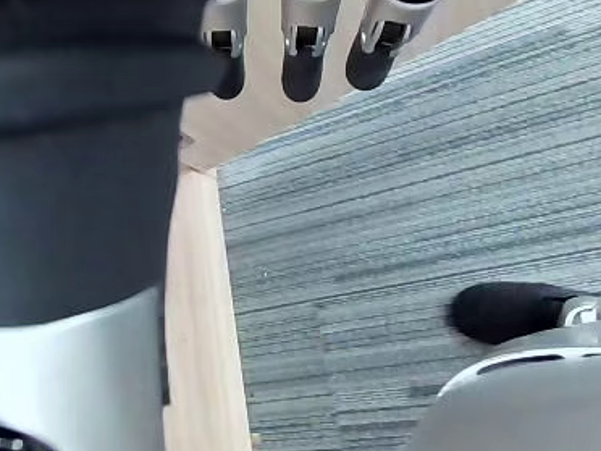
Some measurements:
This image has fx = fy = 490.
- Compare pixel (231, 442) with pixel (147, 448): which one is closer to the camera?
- pixel (147, 448)
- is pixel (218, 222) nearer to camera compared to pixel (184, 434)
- nope
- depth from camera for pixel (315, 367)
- roughly 24.3 inches
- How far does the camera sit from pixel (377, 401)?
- roughly 23.3 inches
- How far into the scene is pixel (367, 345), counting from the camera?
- roughly 23.7 inches
